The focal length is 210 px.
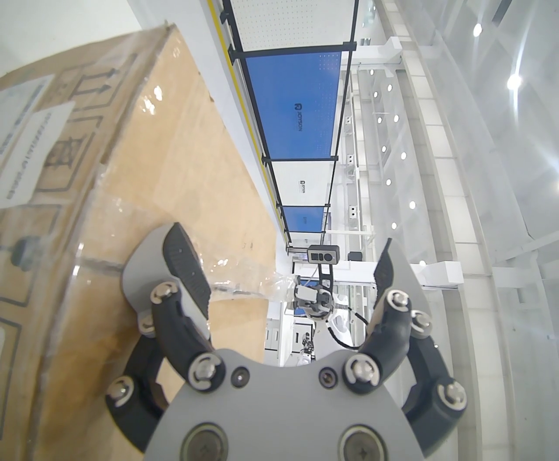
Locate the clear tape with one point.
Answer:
(243, 284)

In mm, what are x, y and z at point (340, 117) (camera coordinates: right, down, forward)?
(678, -1380, 2507)

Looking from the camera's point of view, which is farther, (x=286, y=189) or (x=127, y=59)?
(x=286, y=189)

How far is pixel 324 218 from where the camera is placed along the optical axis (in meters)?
4.92

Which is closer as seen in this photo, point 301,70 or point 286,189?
point 301,70

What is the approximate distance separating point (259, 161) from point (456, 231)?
18.303 feet

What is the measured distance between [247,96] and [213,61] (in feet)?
2.58

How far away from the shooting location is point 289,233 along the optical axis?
6.15m

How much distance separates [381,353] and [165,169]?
109 millimetres

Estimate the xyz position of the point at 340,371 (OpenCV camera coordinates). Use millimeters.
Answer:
(17, 44, 63)

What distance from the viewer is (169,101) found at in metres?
0.09

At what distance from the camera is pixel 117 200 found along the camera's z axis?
69 millimetres

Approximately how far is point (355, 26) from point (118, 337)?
2532mm

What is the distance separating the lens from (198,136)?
109mm

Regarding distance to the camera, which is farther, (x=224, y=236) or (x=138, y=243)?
(x=224, y=236)

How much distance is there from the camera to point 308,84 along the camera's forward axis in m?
2.18

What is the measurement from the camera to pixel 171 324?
0.07 meters

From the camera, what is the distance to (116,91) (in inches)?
2.95
